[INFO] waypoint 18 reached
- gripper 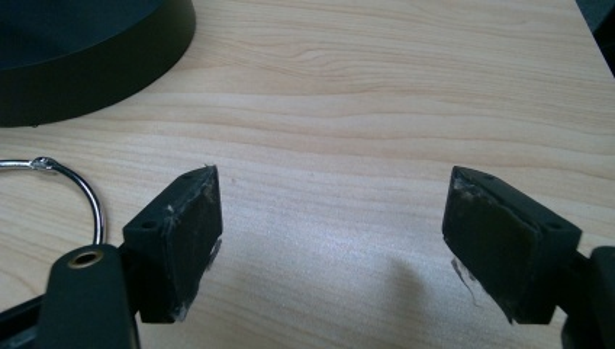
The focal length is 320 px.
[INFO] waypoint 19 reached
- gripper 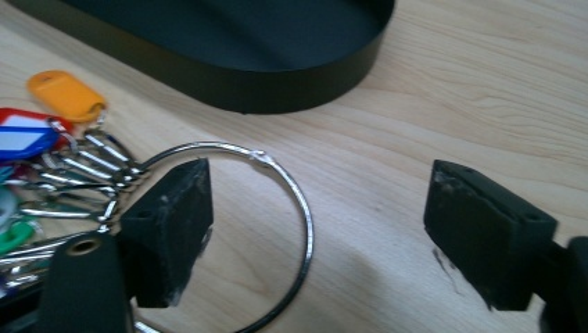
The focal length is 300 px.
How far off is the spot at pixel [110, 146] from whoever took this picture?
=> 14.6 cm.
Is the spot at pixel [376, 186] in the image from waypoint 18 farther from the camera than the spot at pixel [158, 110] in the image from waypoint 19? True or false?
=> False.
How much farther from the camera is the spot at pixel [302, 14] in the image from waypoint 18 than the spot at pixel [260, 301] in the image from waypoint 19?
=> 8.9 cm.
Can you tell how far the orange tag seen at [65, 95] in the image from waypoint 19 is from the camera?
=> 15.8 cm.
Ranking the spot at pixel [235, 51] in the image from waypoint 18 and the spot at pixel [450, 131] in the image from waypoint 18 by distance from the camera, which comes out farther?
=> The spot at pixel [235, 51] in the image from waypoint 18.
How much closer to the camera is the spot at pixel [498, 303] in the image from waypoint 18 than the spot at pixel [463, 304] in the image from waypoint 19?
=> 5.0 cm.
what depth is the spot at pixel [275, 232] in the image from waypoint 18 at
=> 12.6 cm.
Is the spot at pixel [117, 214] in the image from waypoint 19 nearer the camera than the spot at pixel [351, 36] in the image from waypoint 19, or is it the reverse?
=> The spot at pixel [117, 214] in the image from waypoint 19.
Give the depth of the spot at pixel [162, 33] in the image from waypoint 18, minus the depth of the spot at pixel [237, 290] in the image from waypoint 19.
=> 3.7 cm.
